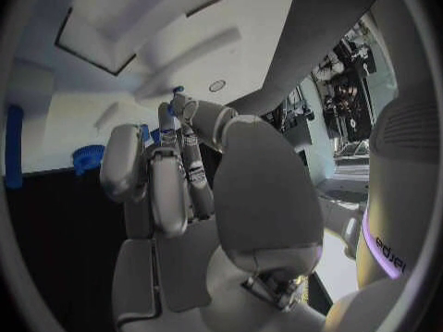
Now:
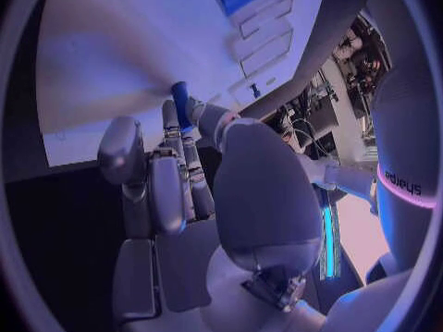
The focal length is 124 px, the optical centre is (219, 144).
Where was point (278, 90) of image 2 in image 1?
[243, 101]
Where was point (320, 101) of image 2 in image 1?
[295, 118]
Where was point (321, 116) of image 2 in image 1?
[295, 133]
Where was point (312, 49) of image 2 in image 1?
[294, 45]
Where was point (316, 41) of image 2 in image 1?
[303, 31]
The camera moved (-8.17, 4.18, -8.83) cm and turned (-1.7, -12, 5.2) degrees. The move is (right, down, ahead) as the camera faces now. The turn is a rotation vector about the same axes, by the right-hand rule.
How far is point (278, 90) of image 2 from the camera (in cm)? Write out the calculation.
Same point in image 1: (243, 101)
Lens distortion: too large to triangulate
Estimated depth ≈ 35.8 cm
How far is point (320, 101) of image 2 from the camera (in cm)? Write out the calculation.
Same point in image 1: (295, 118)
Lens distortion: too large to triangulate
Estimated depth ≈ 125.6 cm
